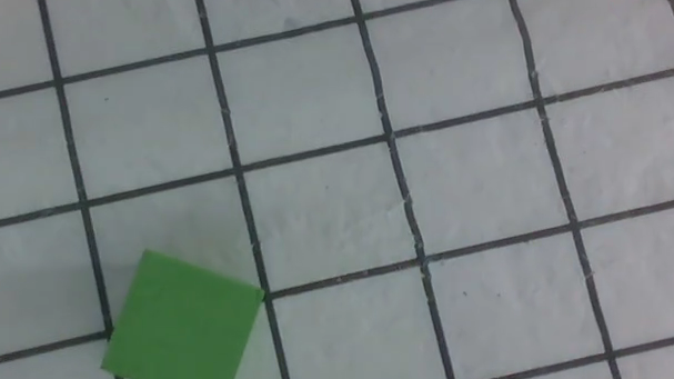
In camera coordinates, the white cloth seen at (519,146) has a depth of 32.4 cm.
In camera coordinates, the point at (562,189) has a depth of 32.3 cm.
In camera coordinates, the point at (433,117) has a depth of 32.3 cm.
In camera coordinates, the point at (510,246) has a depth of 31.7 cm.
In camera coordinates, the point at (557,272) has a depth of 31.6 cm.
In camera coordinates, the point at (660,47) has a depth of 33.8 cm.
